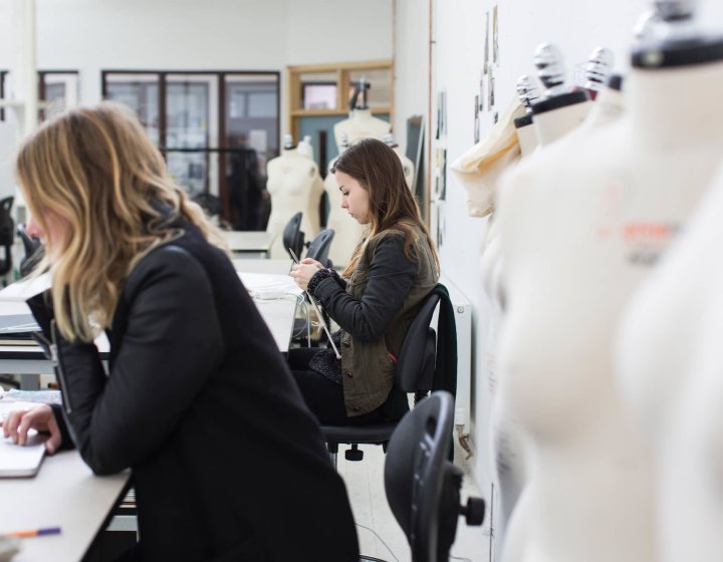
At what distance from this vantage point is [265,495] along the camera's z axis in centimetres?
132

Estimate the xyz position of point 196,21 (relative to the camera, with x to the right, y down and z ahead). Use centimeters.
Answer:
(-176, -276, 948)

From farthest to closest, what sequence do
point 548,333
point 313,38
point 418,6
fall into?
point 313,38, point 418,6, point 548,333

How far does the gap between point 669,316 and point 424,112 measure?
215 inches

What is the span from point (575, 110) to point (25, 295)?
2415mm

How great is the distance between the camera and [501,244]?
93cm

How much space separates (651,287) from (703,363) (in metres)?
0.08

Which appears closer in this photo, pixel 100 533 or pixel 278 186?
pixel 100 533

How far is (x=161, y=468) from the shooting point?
132cm

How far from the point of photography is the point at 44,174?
1.32 meters

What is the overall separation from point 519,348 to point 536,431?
0.08 m

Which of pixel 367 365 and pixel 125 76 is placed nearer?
pixel 367 365

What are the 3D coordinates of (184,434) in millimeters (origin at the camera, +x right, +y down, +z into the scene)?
(-260, 225, 1309)

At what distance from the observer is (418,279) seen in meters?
2.37

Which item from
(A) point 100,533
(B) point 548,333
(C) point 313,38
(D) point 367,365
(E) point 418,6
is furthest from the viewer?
(C) point 313,38

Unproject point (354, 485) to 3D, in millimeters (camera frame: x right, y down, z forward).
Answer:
(-24, 743, 3240)

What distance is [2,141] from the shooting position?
915cm

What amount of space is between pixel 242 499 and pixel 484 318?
73.8 inches

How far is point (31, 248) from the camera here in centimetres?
419

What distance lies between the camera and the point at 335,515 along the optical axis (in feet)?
4.50

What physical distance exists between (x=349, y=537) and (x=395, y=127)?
25.3 ft

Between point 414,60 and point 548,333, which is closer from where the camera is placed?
point 548,333

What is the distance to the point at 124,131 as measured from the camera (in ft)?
4.50
